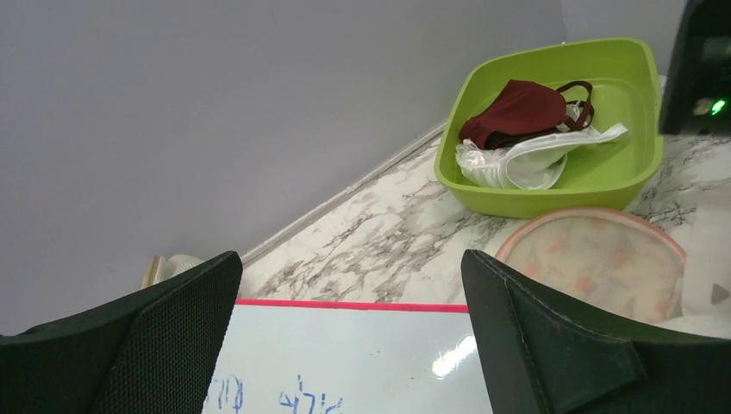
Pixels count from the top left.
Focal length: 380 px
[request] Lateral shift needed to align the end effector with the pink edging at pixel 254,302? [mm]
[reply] Just about 104 millimeters left.
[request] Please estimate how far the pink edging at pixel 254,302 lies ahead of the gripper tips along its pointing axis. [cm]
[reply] Roughly 8.6 centimeters.
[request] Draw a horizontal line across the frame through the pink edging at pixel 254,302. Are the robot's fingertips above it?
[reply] Yes.
